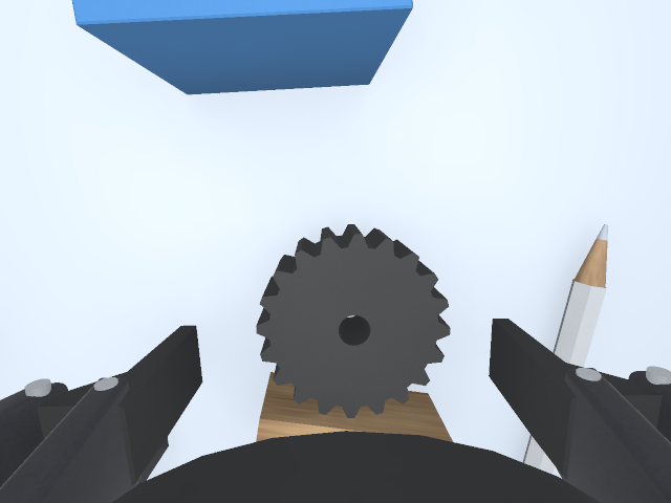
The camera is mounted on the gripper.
1. How far is the spot at pixel (x=442, y=270) located from the pencil at (x=578, y=325)?
A) 0.047 meters
B) 0.202 meters
C) 0.417 meters
D) 0.098 meters
A) 0.047 meters
2. From the camera, how far is the spot at pixel (x=442, y=270)?
A) 0.209 meters
B) 0.334 meters
C) 0.131 meters
C) 0.131 meters
3. What's the camera depth reading for the pencil at (x=578, y=325)?
A) 0.127 meters
B) 0.065 meters
C) 0.485 meters
D) 0.248 meters
A) 0.127 meters
